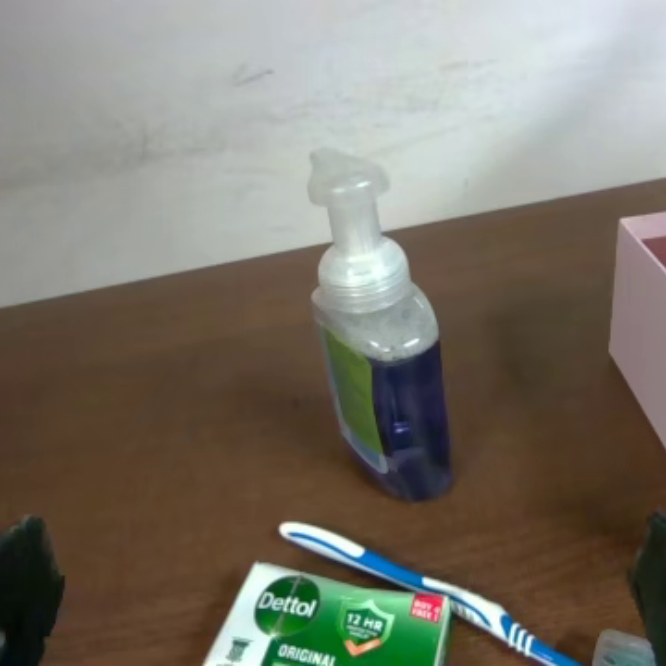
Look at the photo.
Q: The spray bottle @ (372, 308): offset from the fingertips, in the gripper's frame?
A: 0.9 centimetres to the right, 3.1 centimetres down and 16.5 centimetres forward.
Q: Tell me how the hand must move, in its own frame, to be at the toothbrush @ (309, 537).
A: 2.0 centimetres to the left, 14.8 centimetres down and 15.1 centimetres forward.
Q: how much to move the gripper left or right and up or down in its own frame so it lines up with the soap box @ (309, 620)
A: 1.6 centimetres to the left and 13.2 centimetres down.
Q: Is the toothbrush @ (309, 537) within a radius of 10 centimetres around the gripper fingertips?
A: No.
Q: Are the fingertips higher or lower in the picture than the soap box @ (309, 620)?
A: Higher.
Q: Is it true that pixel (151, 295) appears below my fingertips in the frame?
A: No.
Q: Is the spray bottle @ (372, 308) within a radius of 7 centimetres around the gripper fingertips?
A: No.
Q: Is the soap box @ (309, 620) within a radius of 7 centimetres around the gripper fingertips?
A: No.
